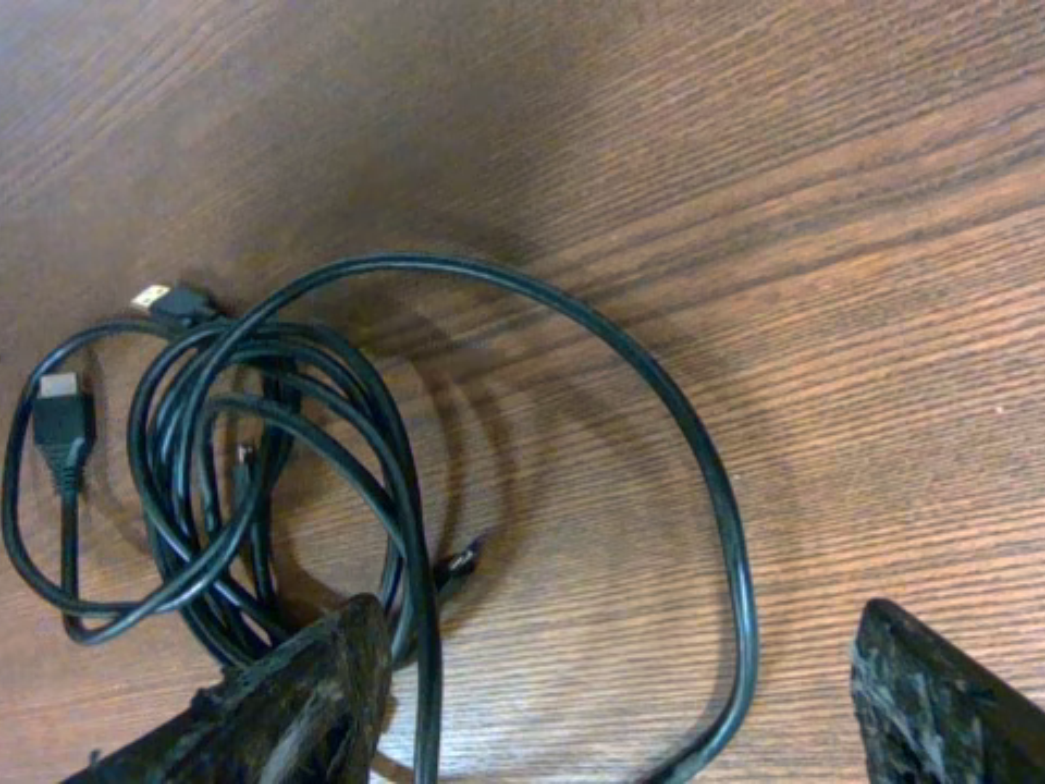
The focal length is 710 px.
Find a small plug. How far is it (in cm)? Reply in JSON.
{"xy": [64, 410], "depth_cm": 30.8}
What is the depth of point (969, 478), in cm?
16.0
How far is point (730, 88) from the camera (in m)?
0.187
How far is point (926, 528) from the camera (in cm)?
16.4
